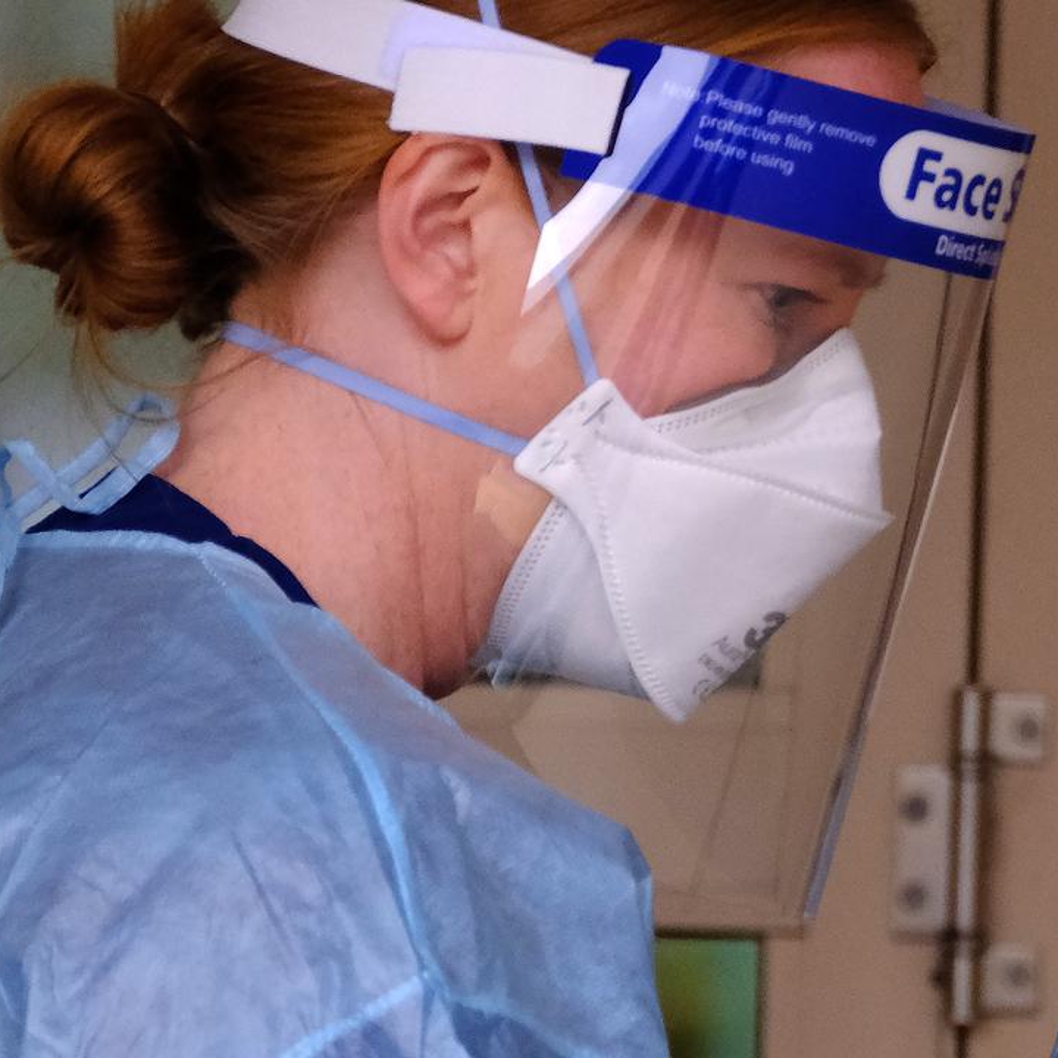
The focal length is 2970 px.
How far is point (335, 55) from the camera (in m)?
0.822
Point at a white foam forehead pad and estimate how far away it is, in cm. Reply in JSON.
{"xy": [617, 169], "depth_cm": 83.9}
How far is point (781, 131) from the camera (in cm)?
85.0
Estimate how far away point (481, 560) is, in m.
0.852
